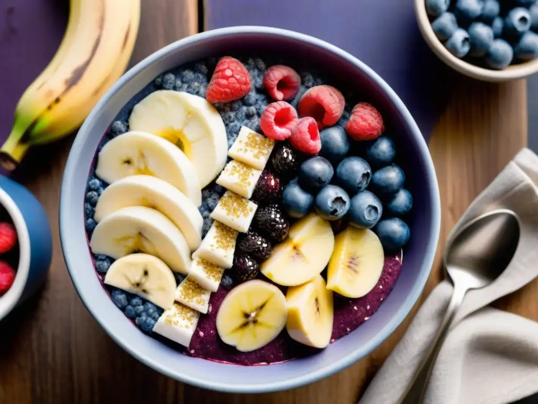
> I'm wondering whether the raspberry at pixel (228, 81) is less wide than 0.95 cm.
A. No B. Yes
A
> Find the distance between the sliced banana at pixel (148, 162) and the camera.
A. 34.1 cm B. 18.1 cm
A
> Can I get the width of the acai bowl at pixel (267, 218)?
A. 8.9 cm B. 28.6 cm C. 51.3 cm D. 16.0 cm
D
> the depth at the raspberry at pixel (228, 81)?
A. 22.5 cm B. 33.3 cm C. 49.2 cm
B
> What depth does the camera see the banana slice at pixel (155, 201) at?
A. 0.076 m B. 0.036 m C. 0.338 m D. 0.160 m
C
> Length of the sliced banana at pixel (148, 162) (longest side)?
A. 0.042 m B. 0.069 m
A
